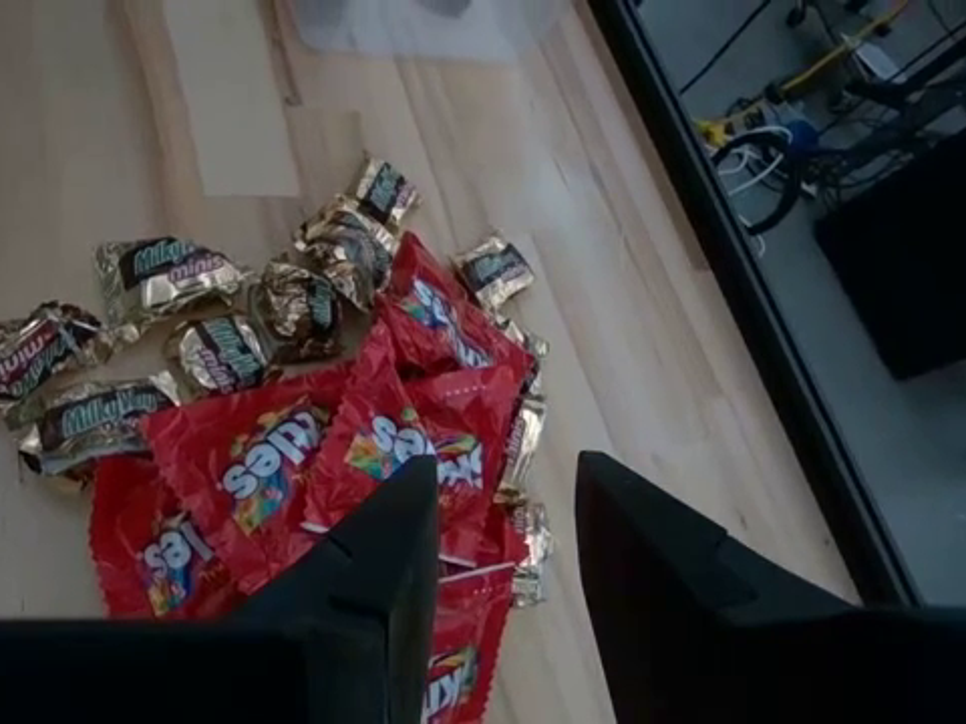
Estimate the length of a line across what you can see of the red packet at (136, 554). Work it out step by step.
Actual span: about 3.2 cm
Edges: (99, 580), (190, 517)
Span in pixels = sqrt((190 - 99)^2 + (580 - 517)^2) = 111 px
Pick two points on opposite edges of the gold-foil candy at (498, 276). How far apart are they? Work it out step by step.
Actual span: about 2.8 cm
Edges: (476, 247), (512, 296)
Span in pixels = sqrt((512 - 476)^2 + (296 - 247)^2) = 61 px
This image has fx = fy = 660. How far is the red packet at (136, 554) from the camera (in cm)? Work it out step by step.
Distance = focal length * actual span / span in pixels = 660 * 3.2 / 111 = 19.0 cm
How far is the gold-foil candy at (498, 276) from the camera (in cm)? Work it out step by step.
Distance = focal length * actual span / span in pixels = 660 * 2.8 / 61 = 30.3 cm
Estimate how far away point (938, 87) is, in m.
2.171
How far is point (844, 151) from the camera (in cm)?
233.1
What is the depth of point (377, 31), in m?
0.347
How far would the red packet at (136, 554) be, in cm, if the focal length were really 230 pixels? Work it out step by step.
Distance = focal length * actual span / span in pixels = 230 * 3.2 / 111 = 6.6 cm
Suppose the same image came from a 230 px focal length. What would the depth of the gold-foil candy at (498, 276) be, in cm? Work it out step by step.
Distance = focal length * actual span / span in pixels = 230 * 2.8 / 61 = 10.6 cm
